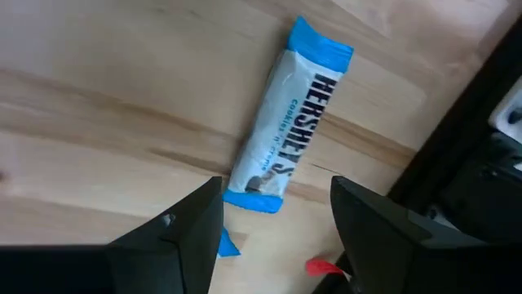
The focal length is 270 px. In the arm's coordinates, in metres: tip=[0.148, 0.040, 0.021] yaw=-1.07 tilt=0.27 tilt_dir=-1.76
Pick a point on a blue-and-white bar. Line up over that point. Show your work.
Blue-and-white bar: pixel (287, 151)
Where the gripper would land: (272, 160)
Error right in the image ≈ 0.008 m
Error up in the image ≈ 0.004 m
Image right, in the arm's axes = (cos(yaw), sin(yaw)) = (cos(-1.07), sin(-1.07)) = (0.480, -0.877)
Image up, in the arm's axes = (-sin(yaw), cos(yaw)) = (0.877, 0.480)
Move = error right × image right + error up × image up = 0.008 × (0.480, -0.877) + 0.004 × (0.877, 0.480) = (0.007, -0.005) m
New position = tip + move = (0.148, 0.040) + (0.007, -0.005) = (0.155, 0.035) m
Length of the move = √(0.007² + (-0.005)²) = 0.009 m
Already lined up (within 0.02 m)? 0.009 < 0.02, so yes
